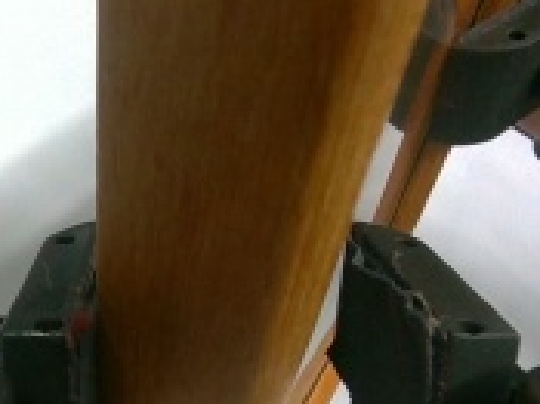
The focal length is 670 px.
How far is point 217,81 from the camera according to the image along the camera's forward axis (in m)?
0.060

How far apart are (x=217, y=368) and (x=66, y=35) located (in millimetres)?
302

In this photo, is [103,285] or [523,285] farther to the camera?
[523,285]

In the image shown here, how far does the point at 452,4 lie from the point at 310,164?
0.297 feet

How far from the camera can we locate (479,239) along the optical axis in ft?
1.235

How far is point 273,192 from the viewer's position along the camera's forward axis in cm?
6.3

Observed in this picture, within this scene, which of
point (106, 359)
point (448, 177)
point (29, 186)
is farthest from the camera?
point (448, 177)

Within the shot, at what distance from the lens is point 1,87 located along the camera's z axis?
28.8cm

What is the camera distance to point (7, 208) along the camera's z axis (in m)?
0.243

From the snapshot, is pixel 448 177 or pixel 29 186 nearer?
pixel 29 186

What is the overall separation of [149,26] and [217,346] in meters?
0.034

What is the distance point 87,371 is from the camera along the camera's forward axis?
0.077 meters

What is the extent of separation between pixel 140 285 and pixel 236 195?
18 millimetres

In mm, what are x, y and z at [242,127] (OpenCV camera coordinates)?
(-3, -7, 61)

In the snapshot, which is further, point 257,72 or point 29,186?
point 29,186

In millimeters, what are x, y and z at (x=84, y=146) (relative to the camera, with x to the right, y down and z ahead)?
(-81, -24, 287)

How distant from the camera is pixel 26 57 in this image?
1.020 ft

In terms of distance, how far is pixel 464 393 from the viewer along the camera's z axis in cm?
7.2

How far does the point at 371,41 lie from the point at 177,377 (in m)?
0.043

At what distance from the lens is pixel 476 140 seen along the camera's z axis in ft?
0.494

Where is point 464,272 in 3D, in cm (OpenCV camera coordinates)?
(9.5, 3.6, 34.9)

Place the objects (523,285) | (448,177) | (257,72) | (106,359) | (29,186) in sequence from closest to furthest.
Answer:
(257,72) < (106,359) < (29,186) < (523,285) < (448,177)

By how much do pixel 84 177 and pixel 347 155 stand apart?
0.226 meters
